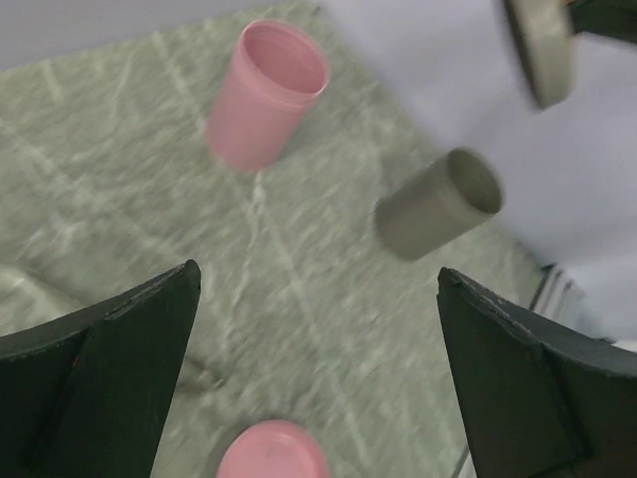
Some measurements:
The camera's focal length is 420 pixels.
approach-axis distance from the fingertips to the tall pink cup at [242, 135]: 12.5in
fingertip plane to the small round pink lid: 0.4in
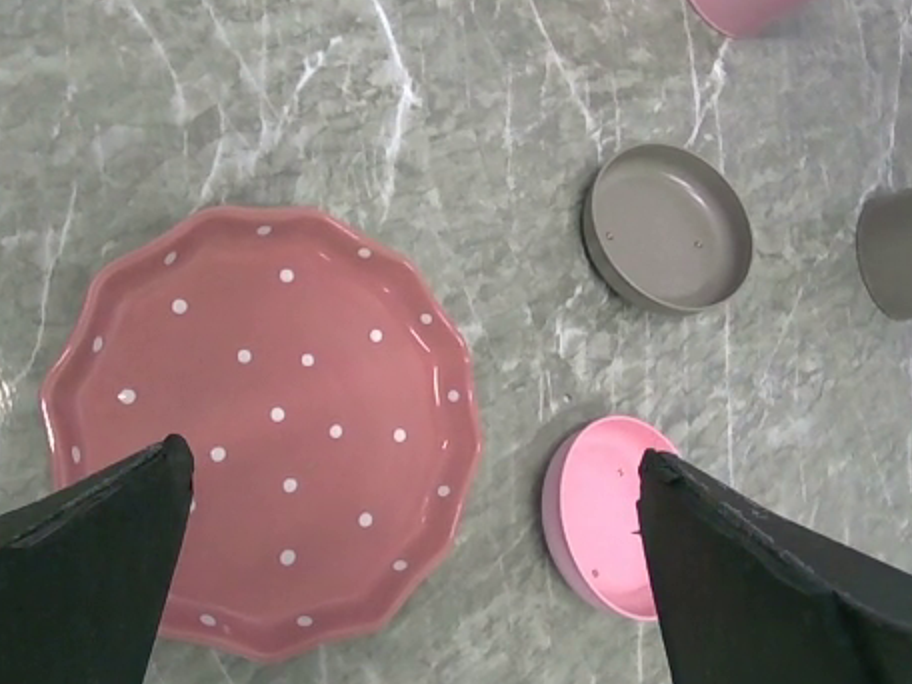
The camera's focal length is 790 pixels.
approach-axis distance from the fingertips to the pink plate at [271, 337]: 6.2in
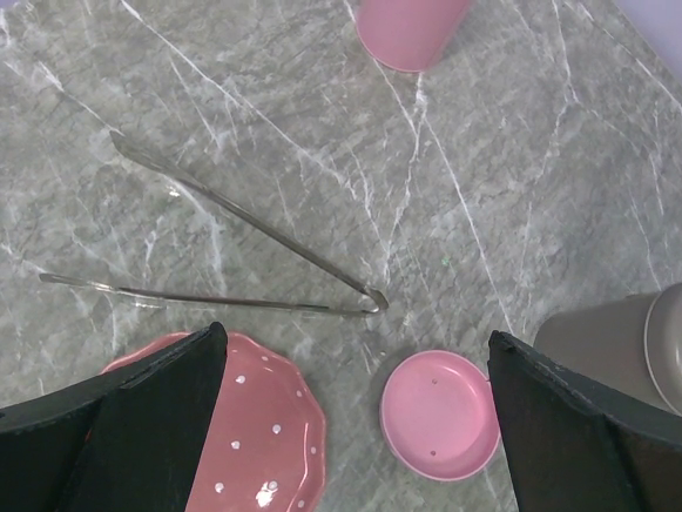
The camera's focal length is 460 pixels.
approach-axis distance from the fingertips to the pink bowl at [439, 423]: 3.5in
